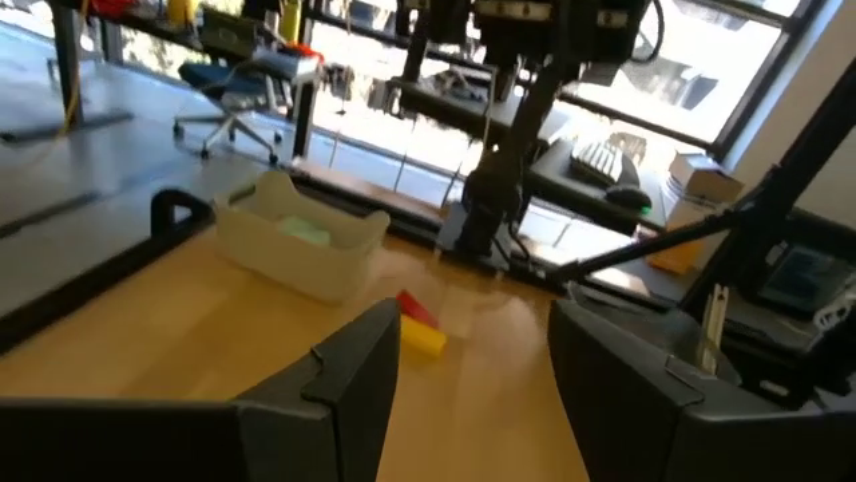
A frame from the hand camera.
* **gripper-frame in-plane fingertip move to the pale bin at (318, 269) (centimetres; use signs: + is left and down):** (14.5, 14.7)
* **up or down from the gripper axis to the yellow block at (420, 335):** down
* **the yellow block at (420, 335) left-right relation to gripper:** left
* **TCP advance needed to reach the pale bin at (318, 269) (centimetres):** 37.6
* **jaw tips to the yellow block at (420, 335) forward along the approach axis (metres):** 0.355
